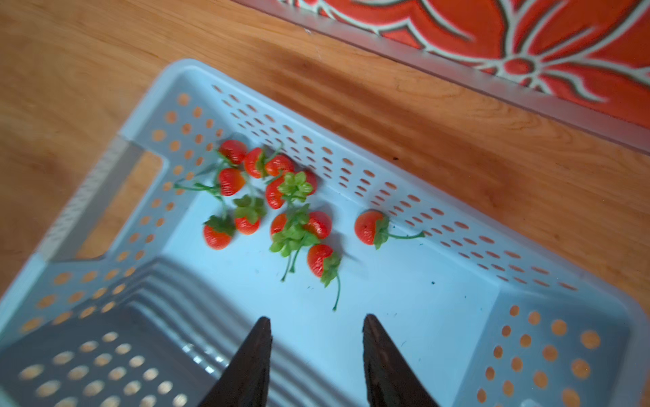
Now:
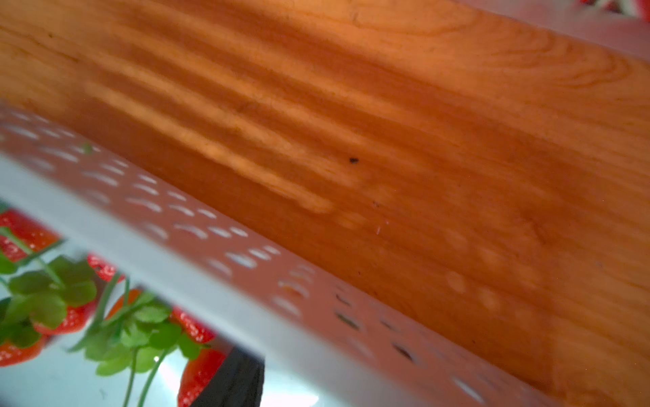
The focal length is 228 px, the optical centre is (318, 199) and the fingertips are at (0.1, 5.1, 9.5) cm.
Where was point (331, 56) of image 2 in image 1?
[384, 105]
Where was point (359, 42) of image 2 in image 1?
[399, 99]
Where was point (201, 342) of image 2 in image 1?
[323, 239]
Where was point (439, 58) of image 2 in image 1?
[442, 110]
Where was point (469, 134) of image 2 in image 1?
[457, 150]
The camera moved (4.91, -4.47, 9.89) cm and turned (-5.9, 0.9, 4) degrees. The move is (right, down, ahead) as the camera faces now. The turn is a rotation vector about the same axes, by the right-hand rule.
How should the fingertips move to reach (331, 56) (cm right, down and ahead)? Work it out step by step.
In image 1: (384, 105)
Lens distortion: small
Corrected for the turn = (384, 105) rotated by (5.9, -0.9, -4) degrees = (376, 72)
Disparity in x = 376 - 331 = 45 px
Pixels from centre = 376 - 318 = 58 px
Depth = (focal length · move right - pixels from centre · move ahead) / disparity = (228 · 4.91 - 58 · 9.89) / 45 = (1119.48 - 573.62) / 45 = 545.86 / 45 = 12.1 cm
Right of the camera ≈ 0.7 cm
Down from the camera ≈ -7.0 cm
Offset = (right, down, depth) - fingertips = (0.7, -7.0, 12.1) - (0.1, 5.1, 9.5) = (0.6, -12.1, 2.6) cm
If I closed now, would that point be between the fingertips? no
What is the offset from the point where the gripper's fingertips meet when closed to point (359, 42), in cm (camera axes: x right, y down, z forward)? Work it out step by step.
In image 1: (399, 99)
Lens distortion: small
Corrected for the turn = (399, 99) rotated by (5.9, -0.9, -4) degrees = (391, 65)
Disparity in x = 391 - 359 = 32 px
Pixels from centre = 391 - 318 = 73 px
Depth = (focal length · move right - pixels from centre · move ahead) / disparity = (228 · 4.91 - 73 · 9.89) / 32 = (1119.48 - 721.97) / 32 = 397.51 / 32 = 12.4 cm
Right of the camera ≈ 2.2 cm
Down from the camera ≈ -7.9 cm
Offset = (right, down, depth) - fingertips = (2.2, -7.9, 12.4) - (0.1, 5.1, 9.5) = (2.1, -13.0, 2.9) cm
If I closed now, would that point be between the fingertips? no
